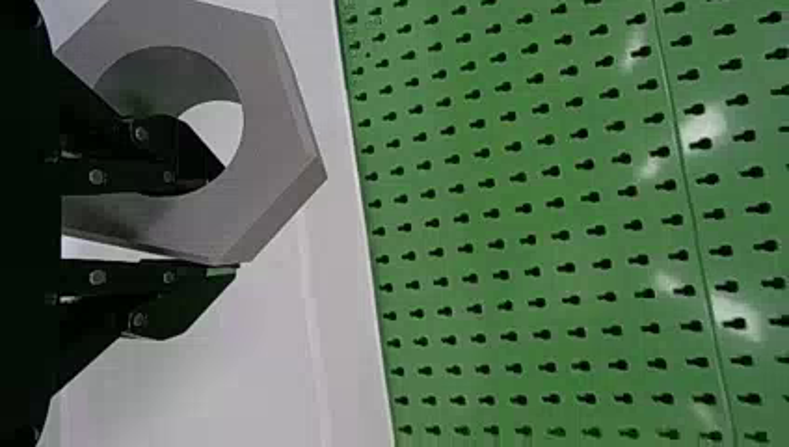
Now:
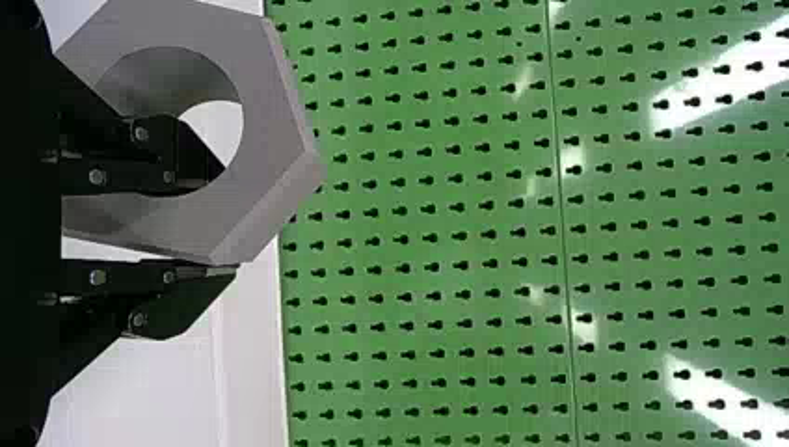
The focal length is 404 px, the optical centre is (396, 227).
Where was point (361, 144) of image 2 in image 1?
[445, 146]
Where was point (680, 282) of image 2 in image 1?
out of view
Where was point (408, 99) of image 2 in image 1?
[491, 94]
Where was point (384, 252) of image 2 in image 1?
[477, 257]
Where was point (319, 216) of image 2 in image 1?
[408, 225]
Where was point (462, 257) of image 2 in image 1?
[566, 258]
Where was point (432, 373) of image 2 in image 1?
[541, 390]
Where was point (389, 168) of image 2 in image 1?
[476, 168]
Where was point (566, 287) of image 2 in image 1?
[705, 287]
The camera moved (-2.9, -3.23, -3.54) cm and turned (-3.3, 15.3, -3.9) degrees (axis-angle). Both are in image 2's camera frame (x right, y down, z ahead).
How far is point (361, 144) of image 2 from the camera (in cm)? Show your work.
Same point in image 1: (445, 146)
Lens distortion: small
Corrected for the turn = (445, 146) rotated by (3.3, -15.3, 3.9) degrees = (343, 121)
Disparity in y = 121 - 144 = -23 px
Pixels from centre = 121 - 227 = -106 px
Depth = (focal length * move down - pixels from centre * move ahead) / disparity = (404 * (-3.23) - (-106) * (-3.54)) / (-23) = (-1304.92 - 375.24) / (-23) = -1680.16 / (-23) = 73.1 cm
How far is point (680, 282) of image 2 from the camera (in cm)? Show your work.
Same point in image 1: out of view, so can't triangulate
Depth ~ 68.6 cm
